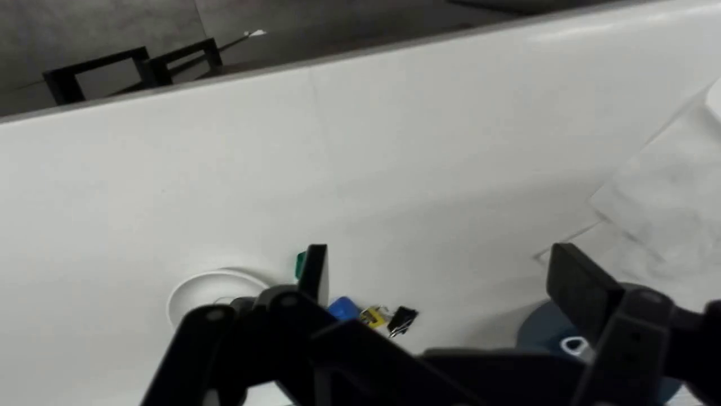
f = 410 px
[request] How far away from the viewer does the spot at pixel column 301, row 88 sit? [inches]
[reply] It's about 13 inches away.
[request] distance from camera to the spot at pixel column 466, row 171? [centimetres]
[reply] Somewhere near 37 centimetres.
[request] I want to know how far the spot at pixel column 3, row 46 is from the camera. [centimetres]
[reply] Roughly 111 centimetres.
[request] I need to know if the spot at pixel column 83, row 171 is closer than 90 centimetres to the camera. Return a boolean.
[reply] true
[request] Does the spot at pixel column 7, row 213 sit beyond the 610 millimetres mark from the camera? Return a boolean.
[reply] false
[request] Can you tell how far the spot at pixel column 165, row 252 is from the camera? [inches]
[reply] Maybe 16 inches.
